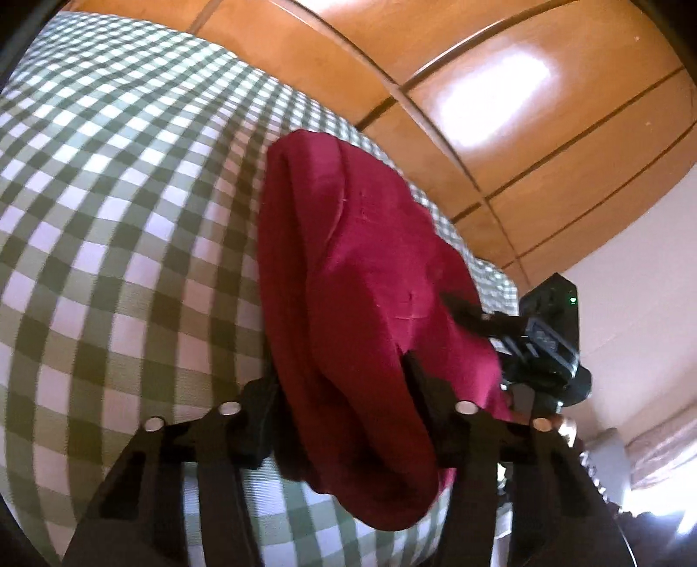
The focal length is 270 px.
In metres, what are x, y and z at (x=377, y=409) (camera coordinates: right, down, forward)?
(0.012, 0.042, 0.085)

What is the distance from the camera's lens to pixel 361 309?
103 mm

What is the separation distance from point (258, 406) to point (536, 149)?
2.535 feet

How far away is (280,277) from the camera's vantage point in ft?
0.414

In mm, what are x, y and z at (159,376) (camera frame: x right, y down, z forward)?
(-69, 33, 78)

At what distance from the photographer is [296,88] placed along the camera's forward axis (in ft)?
1.266

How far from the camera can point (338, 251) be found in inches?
4.76

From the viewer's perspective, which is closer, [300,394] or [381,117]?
[300,394]

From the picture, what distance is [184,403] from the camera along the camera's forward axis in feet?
0.262

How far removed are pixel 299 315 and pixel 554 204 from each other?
0.907 meters

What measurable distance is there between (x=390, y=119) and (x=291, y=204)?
1.482ft

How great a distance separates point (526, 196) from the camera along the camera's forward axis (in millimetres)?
608

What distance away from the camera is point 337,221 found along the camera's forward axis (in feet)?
0.417

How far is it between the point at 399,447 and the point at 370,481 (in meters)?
0.022

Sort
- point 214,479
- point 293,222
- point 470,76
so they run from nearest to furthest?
point 214,479 < point 293,222 < point 470,76

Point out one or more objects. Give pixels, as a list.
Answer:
- green-checked bed cover (108, 217)

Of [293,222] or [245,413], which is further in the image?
[293,222]

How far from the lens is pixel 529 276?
915 mm
